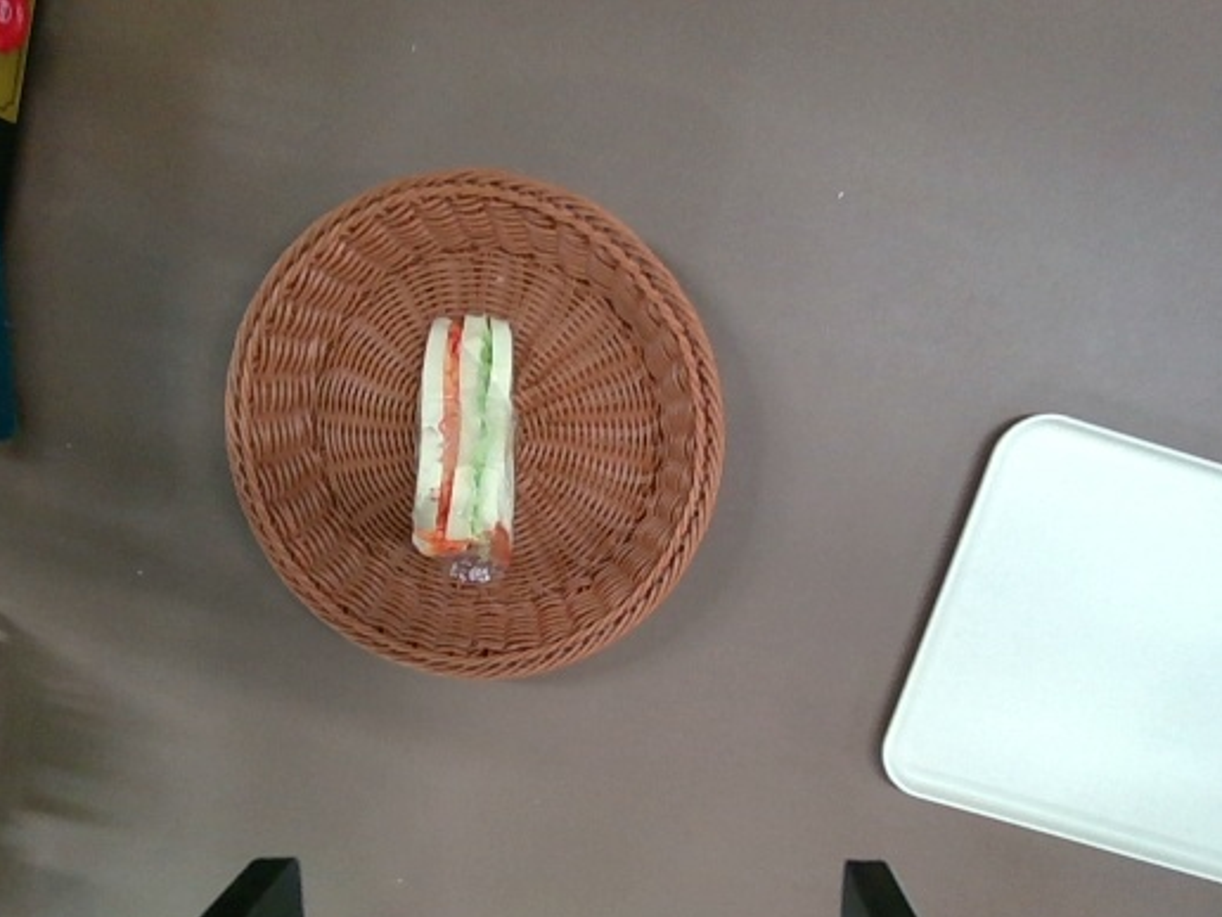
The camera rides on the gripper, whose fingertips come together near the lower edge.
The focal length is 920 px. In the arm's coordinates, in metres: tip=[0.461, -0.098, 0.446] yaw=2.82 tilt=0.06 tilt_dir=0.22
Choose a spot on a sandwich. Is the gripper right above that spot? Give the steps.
Sandwich: at (470, 439)
Going straight down, the gripper lands at: (656, 534)
Gap right in the image ~ -0.098 m
Gap up in the image ~ 0.062 m
Image right, in the arm's axes = (cos(yaw), sin(yaw)) = (cos(2.82), sin(2.82)) = (-0.949, 0.316)
Image up, in the arm's axes = (-sin(yaw), cos(yaw)) = (-0.316, -0.949)
Move = gap right * image right + gap up * image up = -0.098 * (-0.949, 0.316) + 0.062 * (-0.316, -0.949) = (0.073, -0.090) m
Goal = tip + move = (0.461, -0.098) + (0.073, -0.090) = (0.534, -0.188) m
Distance to move = sqrt(0.073**2 + (-0.090)**2) = 0.116 m
Lined up (within 0.02 m)? 0.116 >= 0.02, so no
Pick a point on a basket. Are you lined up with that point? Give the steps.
Basket: at (642, 553)
Going straight down, the gripper lands at: (656, 534)
Gap right in the image ~ -0.008 m
Gap up in the image ~ -0.011 m
Image right, in the arm's axes = (cos(yaw), sin(yaw)) = (cos(2.82), sin(2.82)) = (-0.949, 0.316)
Image up, in the arm's axes = (-sin(yaw), cos(yaw)) = (-0.316, -0.949)
Move = gap right * image right + gap up * image up = -0.008 * (-0.949, 0.316) + (-0.011) * (-0.316, -0.949) = (0.011, 0.008) m
Goal = tip + move = (0.461, -0.098) + (0.011, 0.008) = (0.472, -0.090) m
Distance to move = sqrt(0.011**2 + 0.008**2) = 0.014 m
Lined up (within 0.02 m)? 0.014 < 0.02, so yes
